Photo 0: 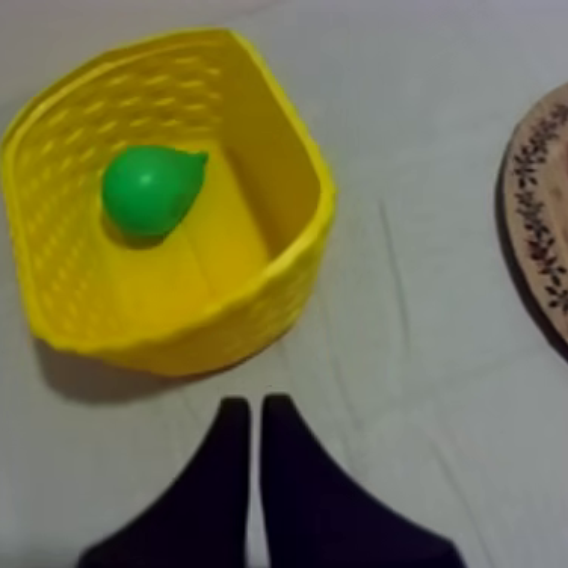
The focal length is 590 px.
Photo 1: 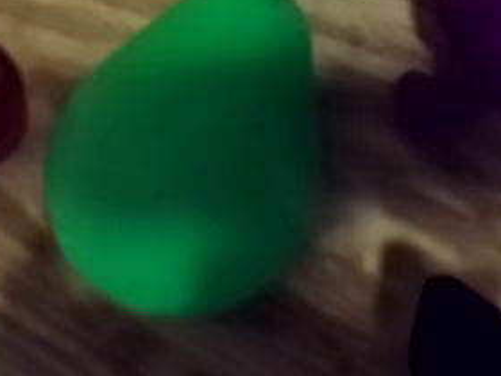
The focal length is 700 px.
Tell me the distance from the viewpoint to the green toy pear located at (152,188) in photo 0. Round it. About 43 cm from the camera.
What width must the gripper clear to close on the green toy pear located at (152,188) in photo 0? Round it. Just about 7 cm.
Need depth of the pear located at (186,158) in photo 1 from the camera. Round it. 14 cm, roughly.
